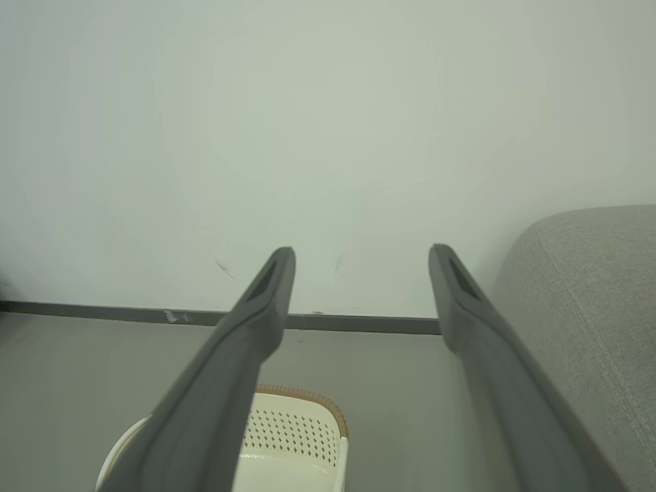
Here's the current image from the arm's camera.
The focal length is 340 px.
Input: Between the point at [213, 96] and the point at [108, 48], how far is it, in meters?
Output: about 0.162 m
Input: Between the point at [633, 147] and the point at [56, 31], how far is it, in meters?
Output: about 0.828 m
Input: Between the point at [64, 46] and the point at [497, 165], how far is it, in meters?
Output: about 0.671 m
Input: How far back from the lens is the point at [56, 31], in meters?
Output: about 0.494 m
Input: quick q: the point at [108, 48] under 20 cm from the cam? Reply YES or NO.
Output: NO
